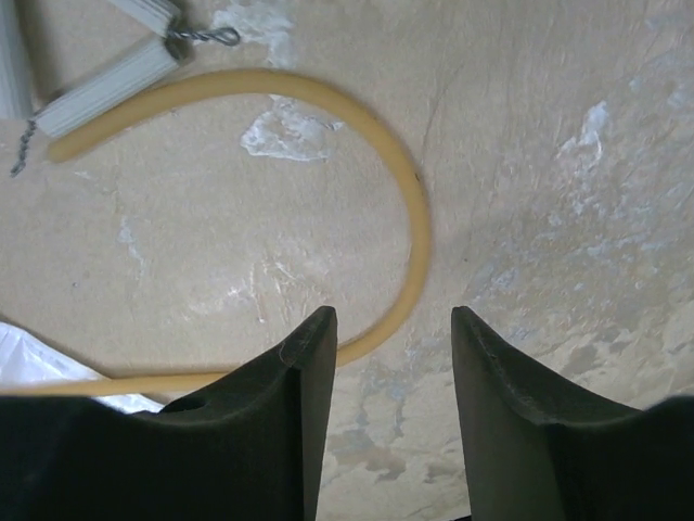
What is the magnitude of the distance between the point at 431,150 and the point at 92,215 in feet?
0.447

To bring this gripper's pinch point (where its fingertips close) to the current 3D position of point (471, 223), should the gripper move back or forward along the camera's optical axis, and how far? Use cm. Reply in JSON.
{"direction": "forward", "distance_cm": 3.7}

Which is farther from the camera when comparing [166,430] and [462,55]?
[462,55]

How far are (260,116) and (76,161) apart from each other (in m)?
0.073

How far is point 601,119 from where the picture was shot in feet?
0.532

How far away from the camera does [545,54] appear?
0.155 meters

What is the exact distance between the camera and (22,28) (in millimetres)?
168

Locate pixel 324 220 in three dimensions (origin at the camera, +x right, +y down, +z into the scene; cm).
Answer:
(-0.8, -1.6, 19.1)

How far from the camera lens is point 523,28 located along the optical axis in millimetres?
152

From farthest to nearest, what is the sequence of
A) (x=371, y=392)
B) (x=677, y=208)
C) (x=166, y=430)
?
(x=371, y=392), (x=677, y=208), (x=166, y=430)

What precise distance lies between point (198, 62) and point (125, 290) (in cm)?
10.4

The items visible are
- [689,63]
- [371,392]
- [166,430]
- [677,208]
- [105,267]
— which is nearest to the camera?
[166,430]

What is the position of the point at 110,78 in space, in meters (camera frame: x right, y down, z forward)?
(-0.080, -0.062, 0.170)

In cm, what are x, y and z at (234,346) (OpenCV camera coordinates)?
(-5.1, 4.0, 22.5)

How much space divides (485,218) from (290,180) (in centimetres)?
7.8

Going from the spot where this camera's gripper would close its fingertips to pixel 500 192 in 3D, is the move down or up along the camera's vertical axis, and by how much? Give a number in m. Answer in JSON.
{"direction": "up", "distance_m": 0.044}

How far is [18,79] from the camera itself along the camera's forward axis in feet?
0.562

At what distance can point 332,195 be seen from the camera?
0.610 feet

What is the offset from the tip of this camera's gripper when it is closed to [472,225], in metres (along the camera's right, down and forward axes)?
(0.035, -0.032, 0.038)

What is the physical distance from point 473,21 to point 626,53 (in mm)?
54

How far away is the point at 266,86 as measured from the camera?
169 mm

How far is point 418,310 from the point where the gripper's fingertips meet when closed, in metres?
0.062

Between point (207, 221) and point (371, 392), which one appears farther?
point (371, 392)

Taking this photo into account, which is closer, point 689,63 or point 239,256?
point 689,63

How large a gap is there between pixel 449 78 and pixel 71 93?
0.130 meters

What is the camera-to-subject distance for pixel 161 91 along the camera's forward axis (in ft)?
0.568

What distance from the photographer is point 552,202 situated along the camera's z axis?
0.178m
